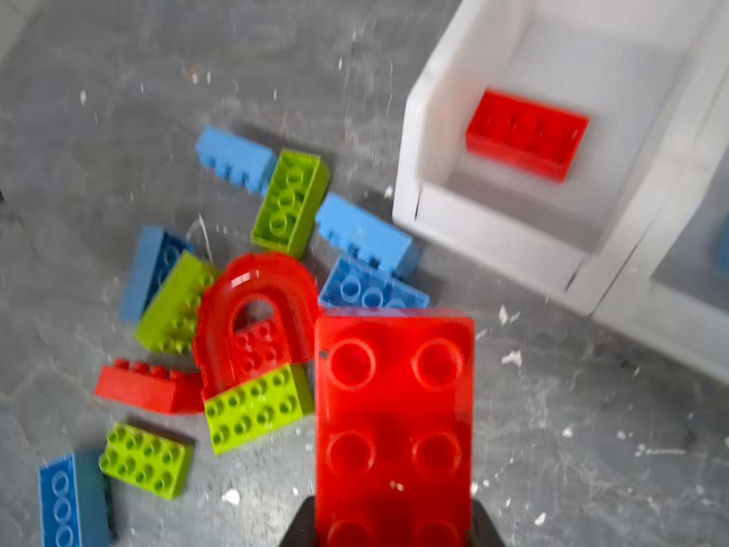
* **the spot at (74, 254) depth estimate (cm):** 35
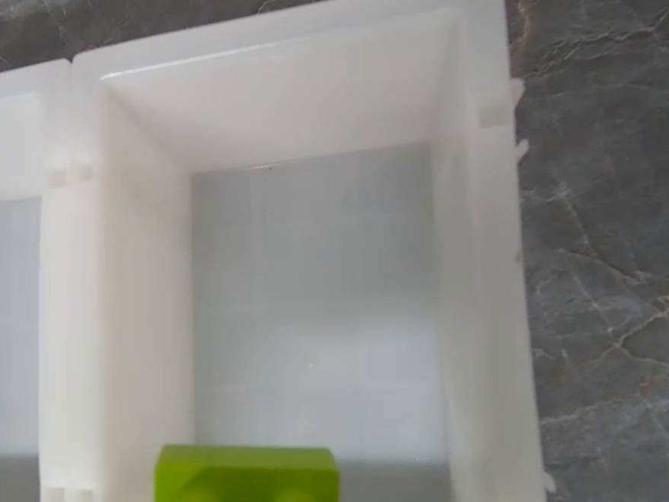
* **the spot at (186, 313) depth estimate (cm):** 20
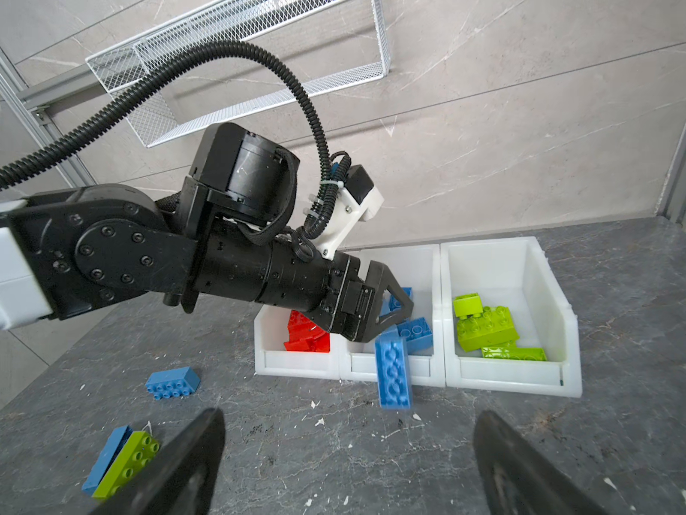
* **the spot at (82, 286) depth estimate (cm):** 17
